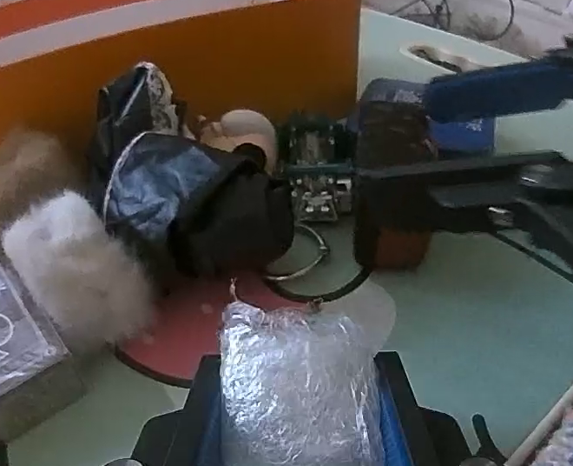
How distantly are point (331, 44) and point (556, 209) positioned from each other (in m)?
0.16

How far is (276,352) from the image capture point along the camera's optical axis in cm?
10.7

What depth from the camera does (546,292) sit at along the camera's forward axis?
164 mm

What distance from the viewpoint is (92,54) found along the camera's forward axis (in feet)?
0.59

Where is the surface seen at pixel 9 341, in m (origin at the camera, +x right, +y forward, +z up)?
(-0.075, 0.129, -0.029)

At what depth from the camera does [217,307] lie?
16.5cm

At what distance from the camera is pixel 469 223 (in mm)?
122

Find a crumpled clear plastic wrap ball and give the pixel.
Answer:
(296, 411)

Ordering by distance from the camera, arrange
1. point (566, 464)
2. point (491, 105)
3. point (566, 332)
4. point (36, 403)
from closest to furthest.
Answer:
point (566, 464) → point (36, 403) → point (566, 332) → point (491, 105)

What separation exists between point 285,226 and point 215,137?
0.184ft

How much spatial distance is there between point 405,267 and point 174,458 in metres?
0.11

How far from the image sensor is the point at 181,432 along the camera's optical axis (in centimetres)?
8.7

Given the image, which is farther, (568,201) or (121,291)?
(121,291)

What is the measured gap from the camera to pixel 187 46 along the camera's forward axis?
199mm

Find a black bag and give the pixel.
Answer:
(205, 198)

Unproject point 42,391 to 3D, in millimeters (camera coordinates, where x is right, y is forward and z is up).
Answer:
(-64, 127, -41)

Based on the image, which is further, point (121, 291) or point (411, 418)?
point (121, 291)

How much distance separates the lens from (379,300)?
6.50 inches

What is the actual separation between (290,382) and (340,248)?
8.8 cm
